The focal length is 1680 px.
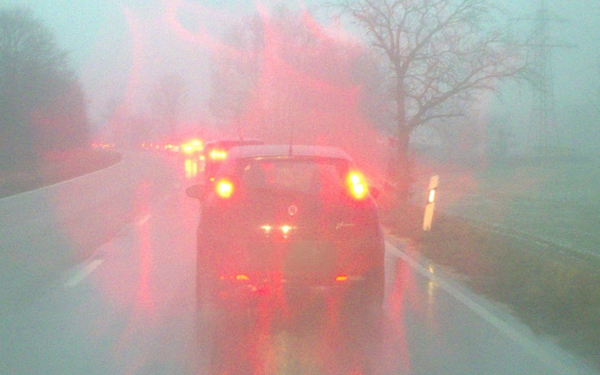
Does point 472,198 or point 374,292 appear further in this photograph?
point 472,198

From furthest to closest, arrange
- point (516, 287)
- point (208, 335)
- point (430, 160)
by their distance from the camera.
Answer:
1. point (430, 160)
2. point (516, 287)
3. point (208, 335)

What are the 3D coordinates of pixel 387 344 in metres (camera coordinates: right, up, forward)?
(0.71, -1.28, 13.72)

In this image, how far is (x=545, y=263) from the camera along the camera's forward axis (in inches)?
737

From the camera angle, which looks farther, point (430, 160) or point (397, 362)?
point (430, 160)

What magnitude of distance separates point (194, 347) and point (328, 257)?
4.31ft

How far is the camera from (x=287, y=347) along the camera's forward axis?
45.2ft

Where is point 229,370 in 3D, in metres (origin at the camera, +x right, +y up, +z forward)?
(-0.58, -1.49, 13.81)

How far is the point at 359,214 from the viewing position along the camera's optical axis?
13.8 meters

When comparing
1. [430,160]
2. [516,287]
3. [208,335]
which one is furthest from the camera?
[430,160]

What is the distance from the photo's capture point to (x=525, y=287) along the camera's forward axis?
17405mm

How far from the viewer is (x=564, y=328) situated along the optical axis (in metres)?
13.4

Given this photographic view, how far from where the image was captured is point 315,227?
13773 mm

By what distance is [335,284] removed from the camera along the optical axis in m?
13.8

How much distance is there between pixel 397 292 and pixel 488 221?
1294 centimetres

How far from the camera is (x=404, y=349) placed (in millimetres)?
13682

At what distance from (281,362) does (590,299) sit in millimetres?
3314

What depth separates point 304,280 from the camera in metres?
13.8

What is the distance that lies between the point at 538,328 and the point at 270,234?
2.32 metres

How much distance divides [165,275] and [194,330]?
0.50 m

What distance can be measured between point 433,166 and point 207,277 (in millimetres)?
13249

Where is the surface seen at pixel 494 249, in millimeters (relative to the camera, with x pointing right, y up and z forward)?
(2540, -798, 21997)

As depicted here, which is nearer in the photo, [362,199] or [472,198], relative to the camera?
[362,199]
